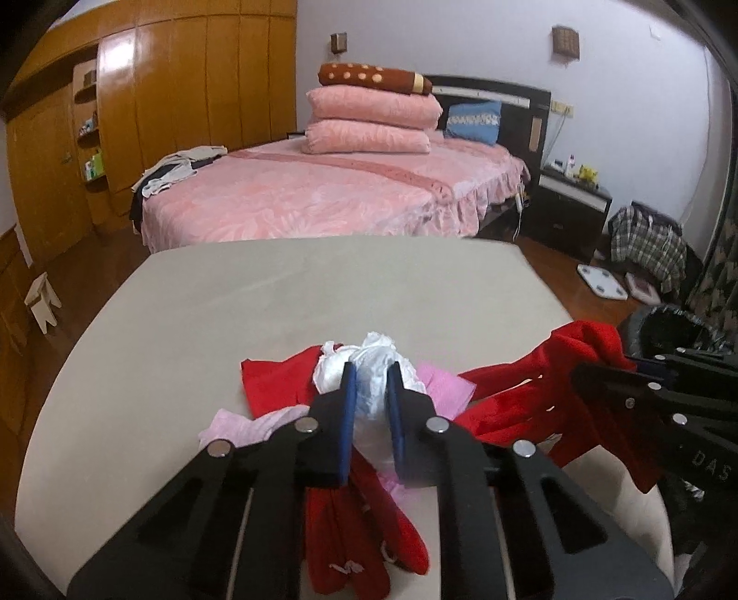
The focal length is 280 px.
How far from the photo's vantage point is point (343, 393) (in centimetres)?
9.9

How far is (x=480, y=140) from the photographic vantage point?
1.507 meters

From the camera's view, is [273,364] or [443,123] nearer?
[273,364]

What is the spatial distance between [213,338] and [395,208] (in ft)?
1.845

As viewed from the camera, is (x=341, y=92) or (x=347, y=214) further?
(x=341, y=92)

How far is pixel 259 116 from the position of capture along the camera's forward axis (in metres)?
2.539

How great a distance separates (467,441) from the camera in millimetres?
70

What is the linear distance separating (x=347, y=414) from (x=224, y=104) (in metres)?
3.330

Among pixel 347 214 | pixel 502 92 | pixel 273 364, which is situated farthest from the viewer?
pixel 502 92

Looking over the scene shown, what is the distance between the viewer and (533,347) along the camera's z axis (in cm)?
22.6

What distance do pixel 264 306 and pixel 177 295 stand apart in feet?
0.394

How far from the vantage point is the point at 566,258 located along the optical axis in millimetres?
1435

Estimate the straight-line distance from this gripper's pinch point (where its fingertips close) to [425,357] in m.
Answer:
0.098

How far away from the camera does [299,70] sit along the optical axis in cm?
248.0

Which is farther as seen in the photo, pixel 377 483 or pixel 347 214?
pixel 347 214

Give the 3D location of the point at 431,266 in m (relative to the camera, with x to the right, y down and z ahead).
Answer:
(0.071, -0.043, 0.327)

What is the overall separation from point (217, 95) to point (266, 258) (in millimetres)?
3057

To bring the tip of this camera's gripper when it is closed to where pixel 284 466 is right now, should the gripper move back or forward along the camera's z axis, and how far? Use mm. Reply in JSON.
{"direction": "back", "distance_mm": 70}

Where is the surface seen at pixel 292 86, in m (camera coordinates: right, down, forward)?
(-0.961, -2.632, 2.604)

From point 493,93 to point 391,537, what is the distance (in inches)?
90.90

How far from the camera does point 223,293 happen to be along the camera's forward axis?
278 millimetres

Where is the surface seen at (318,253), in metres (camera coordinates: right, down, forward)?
(-0.065, -0.062, 0.345)

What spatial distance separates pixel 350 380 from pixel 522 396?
0.342 ft

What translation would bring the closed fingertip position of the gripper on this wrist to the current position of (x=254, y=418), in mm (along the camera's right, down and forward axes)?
(-70, 34, 19)

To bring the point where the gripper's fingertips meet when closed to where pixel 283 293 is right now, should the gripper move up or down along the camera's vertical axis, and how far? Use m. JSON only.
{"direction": "up", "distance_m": 0.045}

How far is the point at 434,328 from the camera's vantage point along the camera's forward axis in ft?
0.806

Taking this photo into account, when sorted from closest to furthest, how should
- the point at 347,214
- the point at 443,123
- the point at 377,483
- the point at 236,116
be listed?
the point at 377,483
the point at 347,214
the point at 443,123
the point at 236,116
